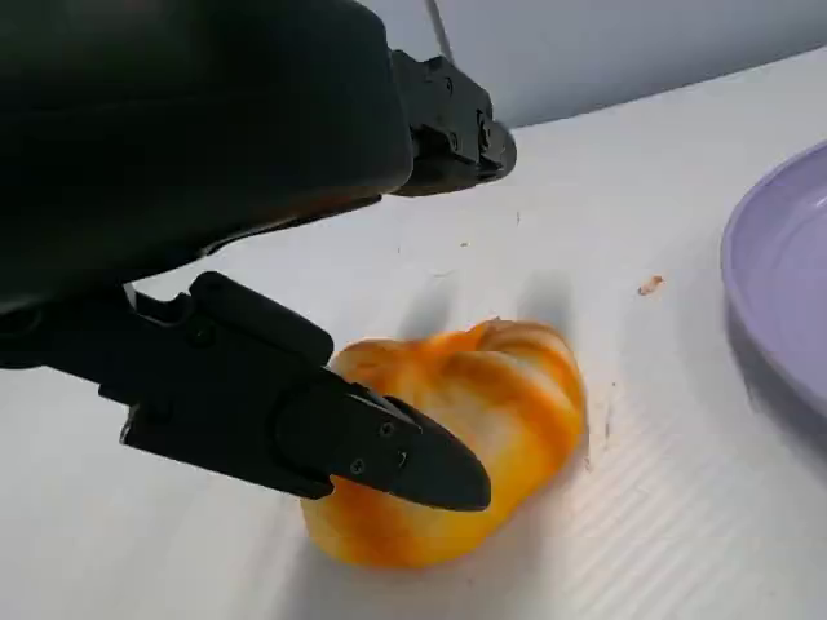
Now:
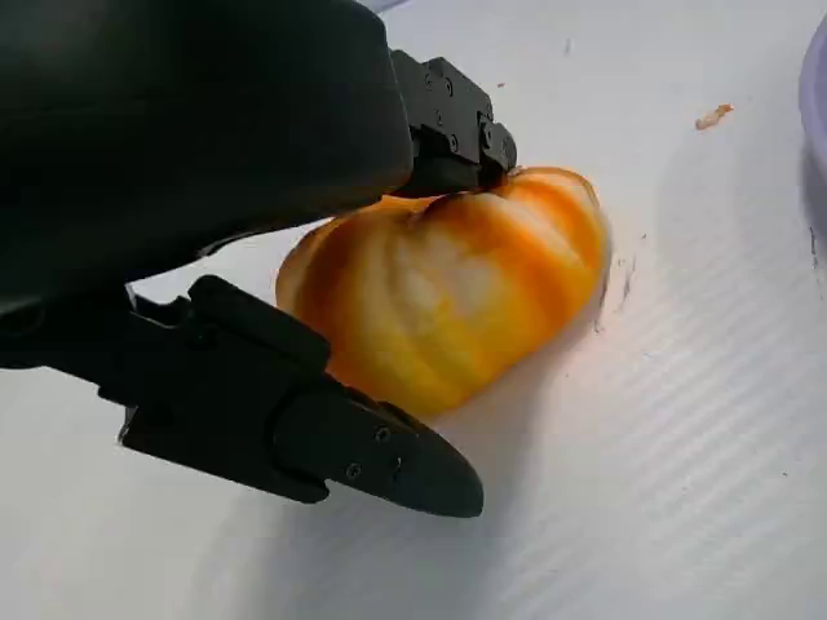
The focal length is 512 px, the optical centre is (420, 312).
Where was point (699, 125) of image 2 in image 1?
[641, 292]
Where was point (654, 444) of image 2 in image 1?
[654, 574]
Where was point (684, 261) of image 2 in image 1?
[650, 407]
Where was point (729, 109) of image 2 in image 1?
[661, 280]
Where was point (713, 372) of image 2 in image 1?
[692, 506]
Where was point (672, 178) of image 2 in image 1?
[628, 334]
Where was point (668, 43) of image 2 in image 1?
[606, 220]
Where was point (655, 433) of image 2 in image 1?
[653, 563]
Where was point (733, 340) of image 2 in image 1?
[702, 477]
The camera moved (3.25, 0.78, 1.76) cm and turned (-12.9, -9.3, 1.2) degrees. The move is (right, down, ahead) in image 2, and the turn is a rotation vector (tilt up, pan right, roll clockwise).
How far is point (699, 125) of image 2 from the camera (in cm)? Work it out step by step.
Match in image 1: (641, 292)
Lens distortion: small
With the camera's turn undone = (641, 292) rotated by (12.9, 9.3, -1.2) degrees = (758, 159)
Shift in x = 758 - 699 = 59 px
Pixels from centre = 758 - 420 = 338 px
Depth = (focal length × move right - pixels from centre × move ahead) / shift = (512 × 3.25 - 338 × 1.76) / 59 = (1664 - 594.88) / 59 = 1069.12 / 59 = 18.1 cm
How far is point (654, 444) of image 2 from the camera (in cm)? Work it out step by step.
Match in image 1: (654, 574)
Lens distortion: small
With the camera's turn undone = (654, 574) rotated by (12.9, 9.3, -1.2) degrees = (742, 452)
Shift in x = 742 - 654 = 88 px
Pixels from centre = 742 - 420 = 322 px
Depth = (focal length × move right - pixels from centre × move ahead) / shift = (512 × 3.25 - 322 × 1.76) / 88 = (1664 - 566.72) / 88 = 1097.28 / 88 = 12.5 cm
